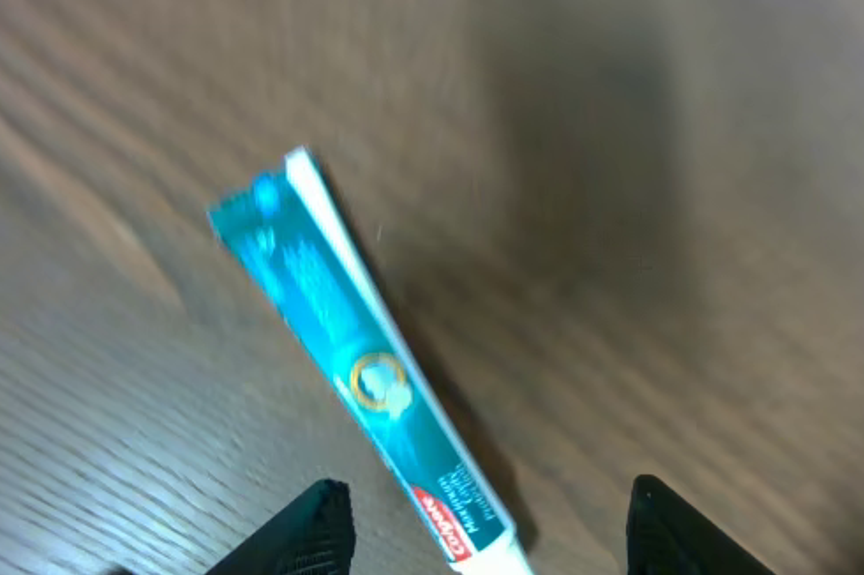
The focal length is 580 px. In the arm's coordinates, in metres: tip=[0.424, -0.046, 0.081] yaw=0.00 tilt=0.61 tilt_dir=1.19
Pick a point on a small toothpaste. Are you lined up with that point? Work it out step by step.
Small toothpaste: pixel (277, 224)
Going straight down, the gripper lands at: (411, 451)
Error right in the picture ≈ -0.039 m
Error up in the picture ≈ 0.063 m
Picture right, in the arm's axes = (cos(yaw), sin(yaw)) = (cos(0.00), sin(0.00)) = (1.000, 0.000)
Picture up, in the arm's axes = (-sin(yaw), cos(yaw)) = (0.000, 1.000)
Move = error right × picture right + error up × picture up = -0.039 × (1.000, 0.000) + 0.063 × (0.000, 1.000) = (-0.039, 0.063) m
Goal = tip + move = (0.424, -0.046) + (-0.039, 0.063) = (0.385, 0.017) m
Length of the move = √((-0.039)² + 0.063²) = 0.074 m
Lined up (within 0.02 m)? 0.074 ≥ 0.02, so no
